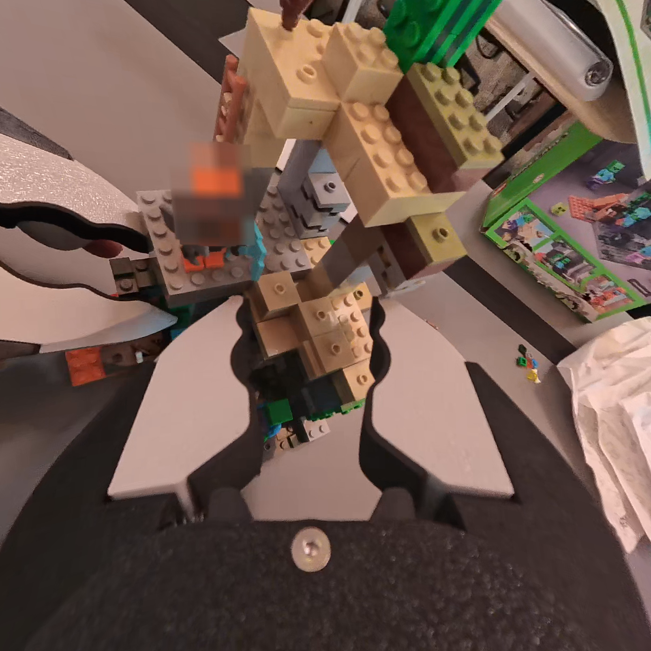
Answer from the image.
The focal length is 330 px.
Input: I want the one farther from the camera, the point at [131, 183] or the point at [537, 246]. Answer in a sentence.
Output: The point at [537, 246] lies farther out.
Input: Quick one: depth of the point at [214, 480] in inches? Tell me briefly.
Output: Depth: 2.6 inches.
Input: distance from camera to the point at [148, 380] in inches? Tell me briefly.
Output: Looks like 3.3 inches.
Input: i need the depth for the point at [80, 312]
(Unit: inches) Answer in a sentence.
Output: The depth is 4.7 inches.
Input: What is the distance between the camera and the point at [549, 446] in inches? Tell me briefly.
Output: 2.8 inches.
